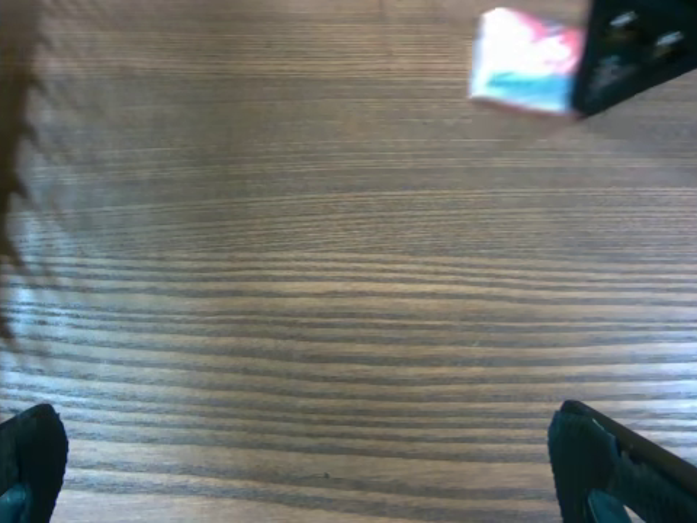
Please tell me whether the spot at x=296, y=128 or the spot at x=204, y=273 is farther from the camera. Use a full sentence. Comparing the spot at x=296, y=128 with the spot at x=204, y=273, the object at greater depth is the spot at x=296, y=128.
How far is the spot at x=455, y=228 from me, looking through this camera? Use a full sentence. From the viewpoint of this photo, the spot at x=455, y=228 is 249 millimetres away.
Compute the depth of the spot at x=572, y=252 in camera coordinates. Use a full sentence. The depth at the spot at x=572, y=252 is 251 millimetres.
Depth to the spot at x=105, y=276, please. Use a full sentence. In this image, the depth of the spot at x=105, y=276 is roughly 216 millimetres.
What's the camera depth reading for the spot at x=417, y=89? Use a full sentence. Relative to the camera, the spot at x=417, y=89 sits at a depth of 291 millimetres.
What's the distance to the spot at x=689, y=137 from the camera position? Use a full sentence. From where the picture was taken, the spot at x=689, y=137 is about 295 millimetres away.
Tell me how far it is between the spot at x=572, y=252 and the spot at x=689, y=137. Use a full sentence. From the spot at x=572, y=252 to the spot at x=689, y=137 it is 121 millimetres.
